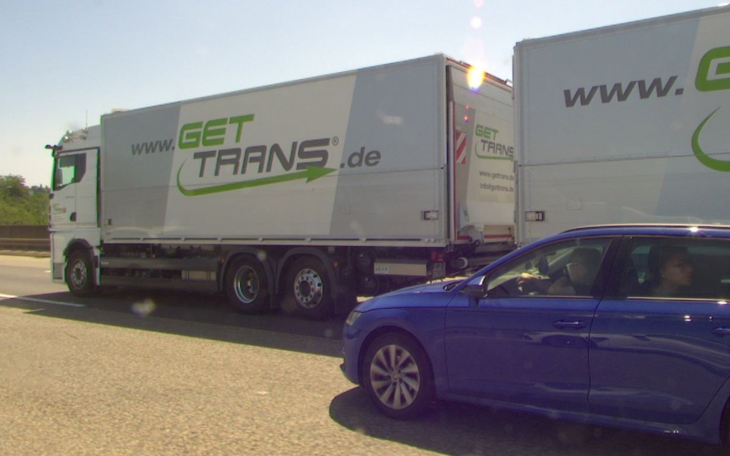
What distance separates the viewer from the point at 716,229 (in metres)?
3.62

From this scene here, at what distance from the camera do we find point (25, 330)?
9.37 meters

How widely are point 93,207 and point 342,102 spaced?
6870mm

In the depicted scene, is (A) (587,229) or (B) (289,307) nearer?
(A) (587,229)

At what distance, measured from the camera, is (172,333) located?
884cm

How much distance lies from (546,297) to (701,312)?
973 mm

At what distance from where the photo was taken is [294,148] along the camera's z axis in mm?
9767

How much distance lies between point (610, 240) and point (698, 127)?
9.88 feet

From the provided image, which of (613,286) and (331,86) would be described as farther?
(331,86)

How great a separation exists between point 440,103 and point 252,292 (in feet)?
15.6

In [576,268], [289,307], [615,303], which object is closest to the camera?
[615,303]

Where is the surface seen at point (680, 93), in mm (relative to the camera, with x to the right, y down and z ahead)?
(3357, -1384, 6081)

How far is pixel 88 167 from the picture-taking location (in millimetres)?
13547

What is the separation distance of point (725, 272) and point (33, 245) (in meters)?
37.6

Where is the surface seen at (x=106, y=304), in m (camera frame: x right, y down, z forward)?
(-4.81, 1.38, 12.29)

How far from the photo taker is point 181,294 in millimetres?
13526

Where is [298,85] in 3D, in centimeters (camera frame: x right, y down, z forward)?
(-101, -213, 965)

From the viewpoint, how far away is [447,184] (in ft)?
26.0

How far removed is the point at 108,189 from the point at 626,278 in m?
11.6

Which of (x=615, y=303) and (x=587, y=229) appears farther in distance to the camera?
(x=587, y=229)

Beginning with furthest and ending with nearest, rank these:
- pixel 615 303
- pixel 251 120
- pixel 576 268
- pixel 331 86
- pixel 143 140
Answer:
pixel 143 140, pixel 251 120, pixel 331 86, pixel 576 268, pixel 615 303

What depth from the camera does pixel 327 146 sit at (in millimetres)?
9286

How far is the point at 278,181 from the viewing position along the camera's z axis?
392 inches
